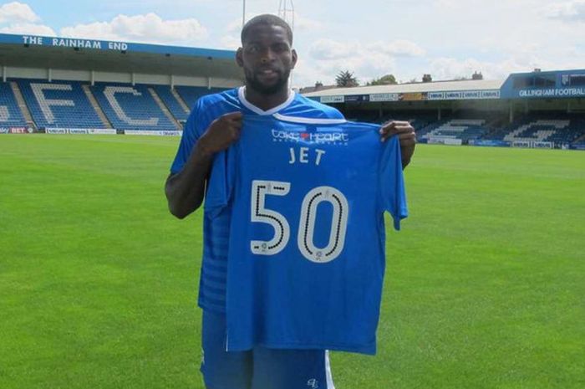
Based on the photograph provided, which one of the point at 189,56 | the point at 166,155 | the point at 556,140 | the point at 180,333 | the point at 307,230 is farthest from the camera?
the point at 189,56

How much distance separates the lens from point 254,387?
2717mm

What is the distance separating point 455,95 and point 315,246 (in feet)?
179

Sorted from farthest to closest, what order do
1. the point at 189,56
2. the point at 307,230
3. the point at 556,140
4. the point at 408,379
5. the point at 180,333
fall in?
1. the point at 189,56
2. the point at 556,140
3. the point at 180,333
4. the point at 408,379
5. the point at 307,230

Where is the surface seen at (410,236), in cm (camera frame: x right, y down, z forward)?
(161, 57, 959)

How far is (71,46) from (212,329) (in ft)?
183

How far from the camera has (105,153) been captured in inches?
1048

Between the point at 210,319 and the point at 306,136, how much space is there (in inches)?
32.1

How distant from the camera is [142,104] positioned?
64.2 metres

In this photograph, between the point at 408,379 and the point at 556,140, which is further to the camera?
the point at 556,140

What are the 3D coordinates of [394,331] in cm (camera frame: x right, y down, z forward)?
(78, 104, 538)

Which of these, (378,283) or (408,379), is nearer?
(378,283)

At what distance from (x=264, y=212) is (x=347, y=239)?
0.35 m

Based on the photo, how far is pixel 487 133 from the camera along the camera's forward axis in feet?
183

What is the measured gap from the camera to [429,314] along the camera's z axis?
5824 millimetres

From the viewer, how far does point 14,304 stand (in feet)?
19.3

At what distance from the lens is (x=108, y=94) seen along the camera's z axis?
64.0 meters

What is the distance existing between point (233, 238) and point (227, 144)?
1.22 feet

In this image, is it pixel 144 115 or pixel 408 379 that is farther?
pixel 144 115

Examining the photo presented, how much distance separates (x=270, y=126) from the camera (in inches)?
110

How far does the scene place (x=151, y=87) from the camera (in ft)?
224

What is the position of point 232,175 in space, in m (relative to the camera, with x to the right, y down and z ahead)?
(-0.23, -0.08, 2.77)

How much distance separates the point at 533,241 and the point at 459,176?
10.7 m
